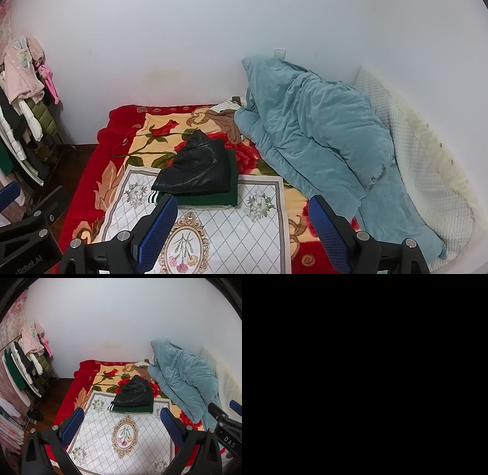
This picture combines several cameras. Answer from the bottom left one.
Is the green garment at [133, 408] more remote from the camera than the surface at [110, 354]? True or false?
False

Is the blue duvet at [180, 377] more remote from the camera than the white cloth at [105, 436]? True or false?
True

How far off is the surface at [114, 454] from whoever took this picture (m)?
The camera is 0.545 meters from the surface at [114, 454].

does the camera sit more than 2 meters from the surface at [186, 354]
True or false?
False

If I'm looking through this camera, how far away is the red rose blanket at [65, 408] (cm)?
It's roughly 83.0 centimeters from the lens.

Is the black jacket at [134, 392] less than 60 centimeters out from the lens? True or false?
False

